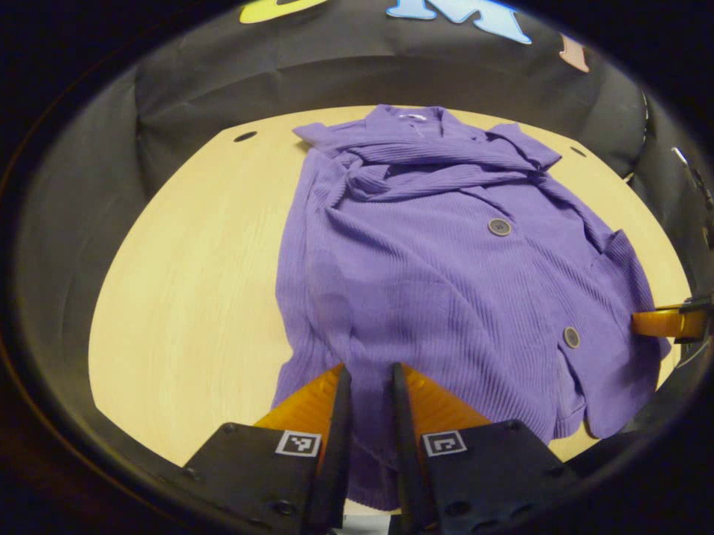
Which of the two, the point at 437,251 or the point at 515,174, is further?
the point at 515,174

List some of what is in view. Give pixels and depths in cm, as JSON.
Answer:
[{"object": "purple ribbed cardigan", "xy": [432, 268], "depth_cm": 16.3}, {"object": "wooden table", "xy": [194, 282], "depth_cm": 19.6}]

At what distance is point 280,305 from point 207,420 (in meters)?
0.127

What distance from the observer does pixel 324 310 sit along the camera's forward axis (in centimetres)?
14.9

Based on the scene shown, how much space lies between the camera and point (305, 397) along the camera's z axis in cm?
9.9

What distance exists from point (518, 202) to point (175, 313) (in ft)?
1.258

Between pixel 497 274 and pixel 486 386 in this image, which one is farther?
pixel 497 274

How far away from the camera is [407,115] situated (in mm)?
387

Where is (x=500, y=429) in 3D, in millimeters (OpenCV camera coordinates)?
(49, 65, 53)

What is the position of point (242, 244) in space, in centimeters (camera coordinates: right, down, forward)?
(-11.6, -2.7, 21.8)

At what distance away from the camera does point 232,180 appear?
0.304 metres

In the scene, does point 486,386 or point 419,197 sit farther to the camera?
point 419,197

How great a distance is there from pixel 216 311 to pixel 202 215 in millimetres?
170

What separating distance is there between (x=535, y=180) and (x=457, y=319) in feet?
0.860

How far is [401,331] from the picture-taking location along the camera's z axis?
142 millimetres

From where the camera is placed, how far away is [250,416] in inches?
4.80

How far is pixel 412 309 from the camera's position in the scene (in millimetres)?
147

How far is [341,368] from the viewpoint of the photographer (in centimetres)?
12.5
